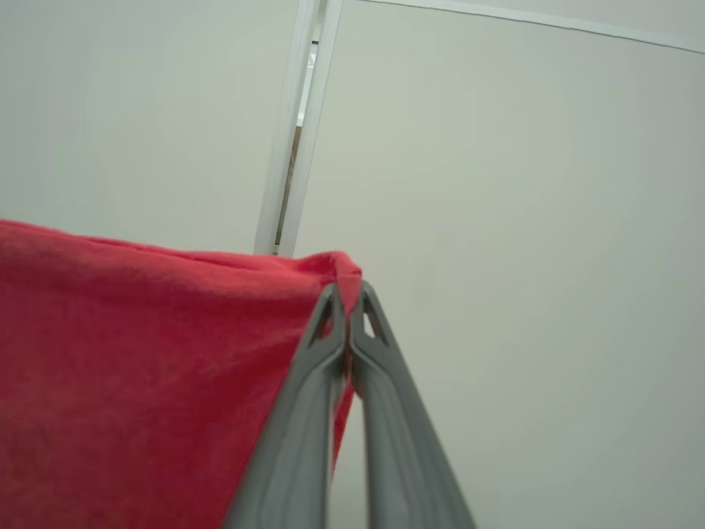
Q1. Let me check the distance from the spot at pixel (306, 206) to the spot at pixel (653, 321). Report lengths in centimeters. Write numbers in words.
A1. Sixty-six centimetres.

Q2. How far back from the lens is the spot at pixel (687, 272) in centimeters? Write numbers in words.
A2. Sixty-five centimetres.

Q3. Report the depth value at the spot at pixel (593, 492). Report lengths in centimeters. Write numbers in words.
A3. Sixty-five centimetres.

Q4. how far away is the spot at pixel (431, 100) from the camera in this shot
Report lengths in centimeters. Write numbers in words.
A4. Sixty-eight centimetres.

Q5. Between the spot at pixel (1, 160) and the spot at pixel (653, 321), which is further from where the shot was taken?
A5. The spot at pixel (1, 160).

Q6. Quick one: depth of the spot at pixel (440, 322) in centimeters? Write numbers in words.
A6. Sixty-eight centimetres.

